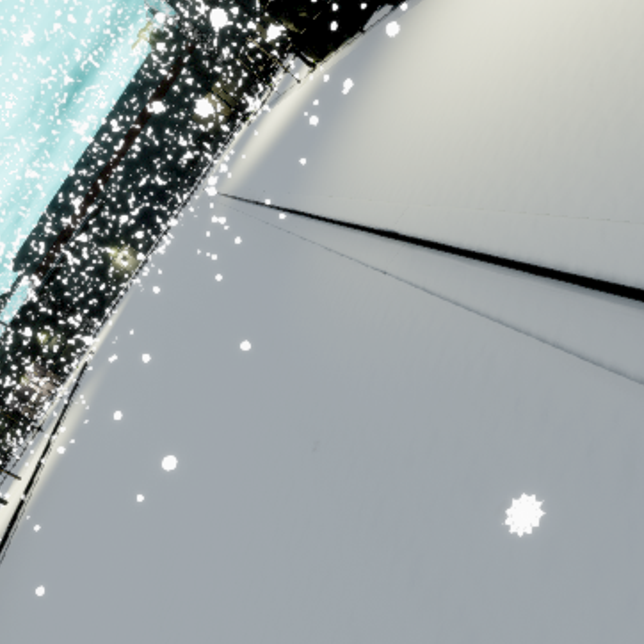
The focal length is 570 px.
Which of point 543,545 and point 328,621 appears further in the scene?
point 328,621

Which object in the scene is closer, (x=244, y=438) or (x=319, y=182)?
(x=244, y=438)

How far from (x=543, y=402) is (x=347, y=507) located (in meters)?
1.76

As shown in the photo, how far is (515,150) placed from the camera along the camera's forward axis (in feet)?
16.4

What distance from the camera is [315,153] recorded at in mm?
12537

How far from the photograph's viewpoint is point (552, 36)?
5.77 meters

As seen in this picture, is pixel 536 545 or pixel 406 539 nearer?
pixel 536 545

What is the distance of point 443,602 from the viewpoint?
321cm

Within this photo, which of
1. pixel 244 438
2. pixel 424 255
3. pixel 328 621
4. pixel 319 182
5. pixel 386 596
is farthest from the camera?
pixel 319 182

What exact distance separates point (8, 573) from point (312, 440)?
15.5 meters

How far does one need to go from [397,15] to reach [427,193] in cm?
1127

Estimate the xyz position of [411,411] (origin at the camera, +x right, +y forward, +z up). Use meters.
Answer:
(0.68, 4.47, -0.69)

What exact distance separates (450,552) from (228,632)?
243 centimetres

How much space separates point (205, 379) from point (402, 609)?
7.37 metres

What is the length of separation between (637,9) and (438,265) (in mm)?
2492

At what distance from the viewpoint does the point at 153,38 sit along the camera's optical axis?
184ft

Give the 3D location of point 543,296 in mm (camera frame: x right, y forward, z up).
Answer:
(1446, 3895, 172)

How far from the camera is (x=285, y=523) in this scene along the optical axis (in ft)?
16.6

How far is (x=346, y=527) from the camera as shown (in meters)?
4.31

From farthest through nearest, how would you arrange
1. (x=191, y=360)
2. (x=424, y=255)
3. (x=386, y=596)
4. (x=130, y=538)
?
(x=191, y=360) → (x=130, y=538) → (x=424, y=255) → (x=386, y=596)

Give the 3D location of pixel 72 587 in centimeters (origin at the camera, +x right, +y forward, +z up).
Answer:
(-438, 960, -464)

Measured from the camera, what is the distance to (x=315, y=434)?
18.2 feet

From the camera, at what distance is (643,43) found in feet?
14.3
